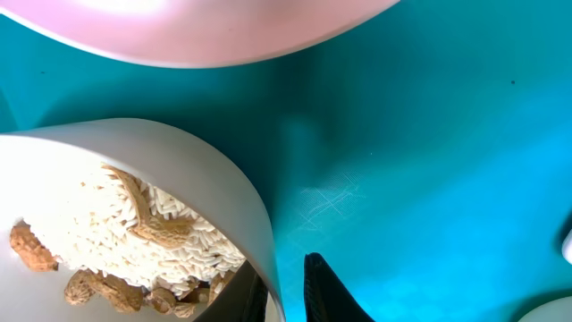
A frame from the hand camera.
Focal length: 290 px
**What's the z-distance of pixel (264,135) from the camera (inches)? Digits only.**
4.2

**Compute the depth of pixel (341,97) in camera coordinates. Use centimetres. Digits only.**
9.8

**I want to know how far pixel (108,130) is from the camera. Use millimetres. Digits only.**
86

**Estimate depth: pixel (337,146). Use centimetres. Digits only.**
10.6

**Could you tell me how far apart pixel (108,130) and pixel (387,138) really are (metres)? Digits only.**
0.090

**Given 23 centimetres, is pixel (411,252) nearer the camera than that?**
Yes.

